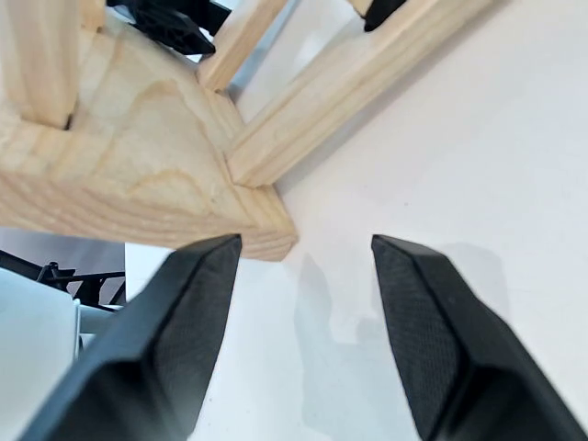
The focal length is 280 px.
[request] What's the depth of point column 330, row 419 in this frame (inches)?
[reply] 4.6 in
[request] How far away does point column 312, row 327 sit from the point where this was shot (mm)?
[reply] 137 mm
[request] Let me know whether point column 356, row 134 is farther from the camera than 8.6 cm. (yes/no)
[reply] yes
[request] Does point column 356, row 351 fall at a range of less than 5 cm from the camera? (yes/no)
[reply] no
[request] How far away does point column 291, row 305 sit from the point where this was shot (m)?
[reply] 0.150 m
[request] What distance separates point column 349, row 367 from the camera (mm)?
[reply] 119 mm
